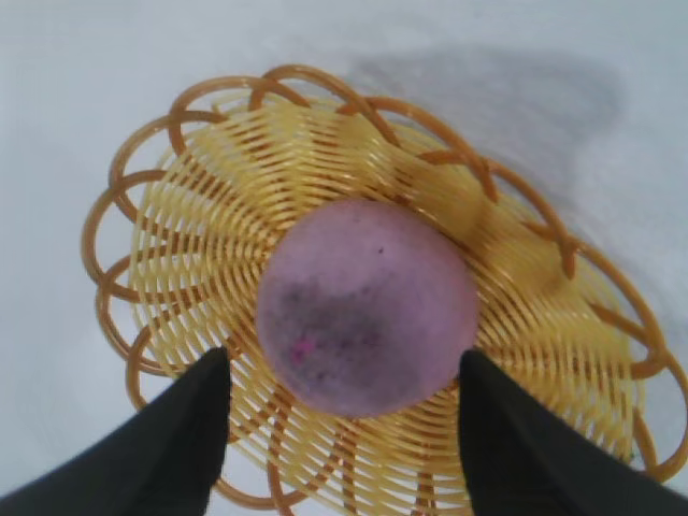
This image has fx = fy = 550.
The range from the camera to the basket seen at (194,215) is 17.6 centimeters.
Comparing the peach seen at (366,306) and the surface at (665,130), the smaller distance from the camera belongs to the peach seen at (366,306).
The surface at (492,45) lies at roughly 17.4 centimeters from the camera.
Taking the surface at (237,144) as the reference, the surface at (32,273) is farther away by 6.3 centimeters.
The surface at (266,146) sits 16.5 centimeters from the camera.
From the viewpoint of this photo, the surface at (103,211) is 16.3 centimeters away.
